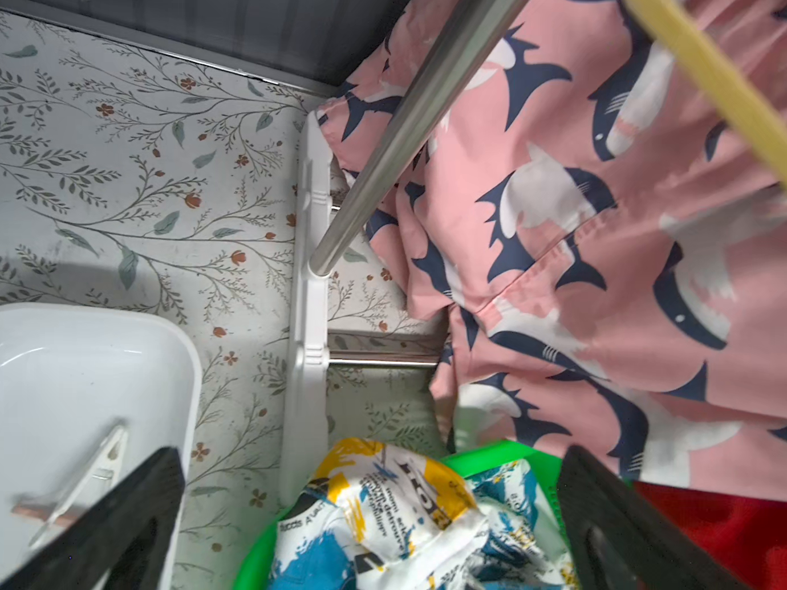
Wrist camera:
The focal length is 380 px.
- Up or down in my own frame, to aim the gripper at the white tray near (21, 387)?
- Down
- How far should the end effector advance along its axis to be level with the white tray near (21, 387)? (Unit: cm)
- Roughly 15.4 cm
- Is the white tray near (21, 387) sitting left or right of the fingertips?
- Left
